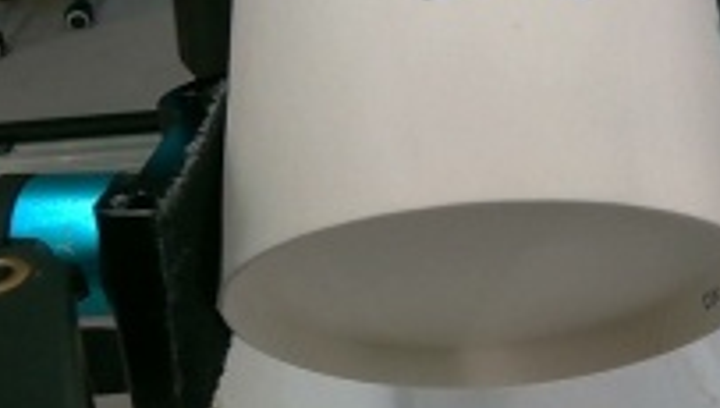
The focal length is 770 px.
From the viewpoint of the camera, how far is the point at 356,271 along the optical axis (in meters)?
0.082

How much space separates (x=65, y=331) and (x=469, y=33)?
0.150 feet

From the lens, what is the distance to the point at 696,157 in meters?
0.075

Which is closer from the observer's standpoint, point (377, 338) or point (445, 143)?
point (445, 143)

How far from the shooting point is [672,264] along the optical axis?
0.082m

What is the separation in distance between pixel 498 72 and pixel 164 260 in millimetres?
39

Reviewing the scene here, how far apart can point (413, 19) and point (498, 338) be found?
0.146 feet

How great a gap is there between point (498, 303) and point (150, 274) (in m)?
0.039

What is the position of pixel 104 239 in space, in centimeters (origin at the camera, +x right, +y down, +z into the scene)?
(-2.6, 0.4, 8.1)

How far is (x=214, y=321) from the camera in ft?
0.308

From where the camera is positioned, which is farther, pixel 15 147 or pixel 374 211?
pixel 15 147

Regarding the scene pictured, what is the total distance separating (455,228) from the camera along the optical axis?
74 mm

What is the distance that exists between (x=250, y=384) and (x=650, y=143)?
0.190 meters

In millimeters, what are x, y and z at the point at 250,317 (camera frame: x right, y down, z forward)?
(-13, 13, 91)

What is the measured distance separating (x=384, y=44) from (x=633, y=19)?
2.6 cm

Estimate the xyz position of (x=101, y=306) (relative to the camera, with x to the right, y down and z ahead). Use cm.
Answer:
(-2.9, 1.1, 8.8)

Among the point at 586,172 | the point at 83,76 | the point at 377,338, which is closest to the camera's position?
the point at 586,172

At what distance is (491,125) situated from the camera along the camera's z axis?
0.071 meters

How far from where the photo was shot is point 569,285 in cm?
8.6

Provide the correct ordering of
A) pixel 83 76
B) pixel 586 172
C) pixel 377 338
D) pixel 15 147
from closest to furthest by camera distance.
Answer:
pixel 586 172 < pixel 377 338 < pixel 15 147 < pixel 83 76

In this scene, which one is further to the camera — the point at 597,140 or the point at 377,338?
the point at 377,338

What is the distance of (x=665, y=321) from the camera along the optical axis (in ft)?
0.307

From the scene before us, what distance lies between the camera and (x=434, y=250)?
0.253 feet
